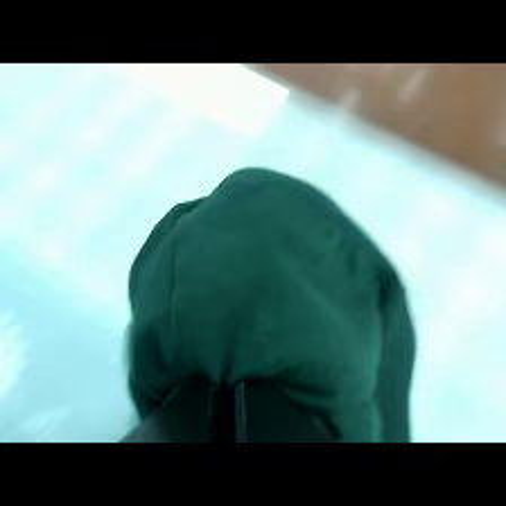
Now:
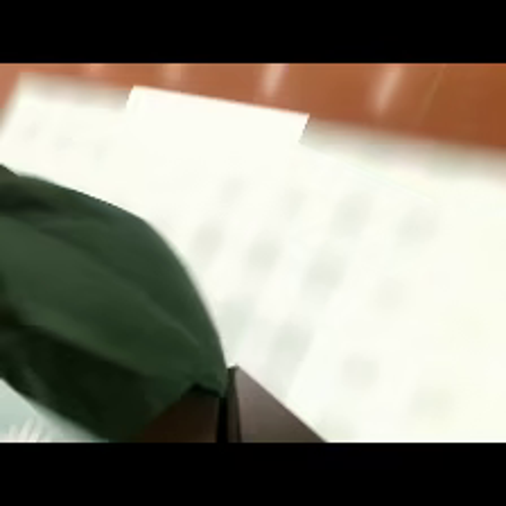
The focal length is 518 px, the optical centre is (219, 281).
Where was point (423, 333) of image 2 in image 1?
[442, 344]
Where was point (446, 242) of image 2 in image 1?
[487, 262]
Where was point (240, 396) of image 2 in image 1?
on the gripper
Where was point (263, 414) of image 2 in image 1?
on the gripper
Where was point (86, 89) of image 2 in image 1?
out of view
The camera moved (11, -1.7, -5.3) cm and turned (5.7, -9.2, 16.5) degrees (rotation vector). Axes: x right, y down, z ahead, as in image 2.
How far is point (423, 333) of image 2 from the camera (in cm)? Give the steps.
In image 1: (442, 344)
Lens distortion: small
Corrected for the turn = (442, 344) rotated by (-5.7, 9.2, -16.5) degrees = (569, 319)
Parallax in x = 569 - 423 = 146 px
Pixels from centre = 569 - 219 = 350 px
Depth = (focal length * move right - pixels from centre * move ahead) / parallax = (518 * 11 - 350 * (-5.3)) / 146 = (5698 - (-1855)) / 146 = 7553 / 146 = 51.7 cm
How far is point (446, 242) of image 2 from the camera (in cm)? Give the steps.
In image 1: (487, 262)
Lens distortion: small
Corrected for the turn = (487, 262) rotated by (-5.7, 9.2, -16.5) degrees = (589, 218)
Parallax in x = 589 - 446 = 143 px
Pixels from centre = 589 - 219 = 370 px
Depth = (focal length * move right - pixels from centre * move ahead) / parallax = (518 * 11 - 370 * (-5.3)) / 143 = (5698 - (-1961)) / 143 = 7659 / 143 = 53.6 cm
